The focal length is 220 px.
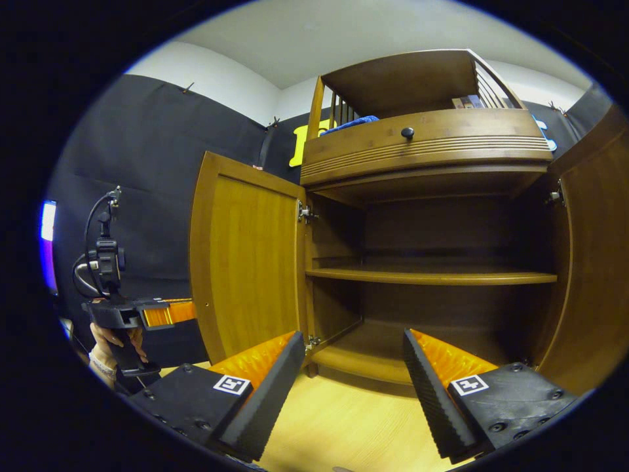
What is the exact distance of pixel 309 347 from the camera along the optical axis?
48.9 centimetres

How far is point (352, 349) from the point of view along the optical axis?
534 millimetres

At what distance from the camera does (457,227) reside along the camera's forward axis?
1.861 feet

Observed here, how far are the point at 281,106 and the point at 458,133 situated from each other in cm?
200.9

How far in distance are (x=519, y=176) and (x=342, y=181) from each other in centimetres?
38.0

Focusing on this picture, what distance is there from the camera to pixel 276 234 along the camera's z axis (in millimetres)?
458

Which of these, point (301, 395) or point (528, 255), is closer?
point (528, 255)

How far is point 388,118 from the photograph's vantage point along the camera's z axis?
384mm

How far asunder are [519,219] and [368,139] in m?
0.492

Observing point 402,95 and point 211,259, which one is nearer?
point 211,259

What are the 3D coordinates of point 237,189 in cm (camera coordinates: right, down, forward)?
(-15.1, -10.1, 37.8)

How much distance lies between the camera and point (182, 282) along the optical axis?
2.686ft

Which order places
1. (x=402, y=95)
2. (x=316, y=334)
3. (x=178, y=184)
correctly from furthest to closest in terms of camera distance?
(x=178, y=184) > (x=402, y=95) > (x=316, y=334)

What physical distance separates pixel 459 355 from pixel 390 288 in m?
0.680

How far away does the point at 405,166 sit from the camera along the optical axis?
0.350 m

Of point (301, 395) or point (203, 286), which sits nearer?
point (203, 286)

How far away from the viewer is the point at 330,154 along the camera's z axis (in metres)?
0.466

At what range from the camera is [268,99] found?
1.731 metres

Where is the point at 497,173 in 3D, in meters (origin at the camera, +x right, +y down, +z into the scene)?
(0.319, -0.135, 0.255)

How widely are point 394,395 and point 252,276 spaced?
0.488m

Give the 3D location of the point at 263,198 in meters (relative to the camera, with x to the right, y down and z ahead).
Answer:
(-0.110, -0.089, 0.428)

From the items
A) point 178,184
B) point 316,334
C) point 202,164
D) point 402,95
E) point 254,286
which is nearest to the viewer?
point 202,164

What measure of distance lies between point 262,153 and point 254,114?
80.7cm
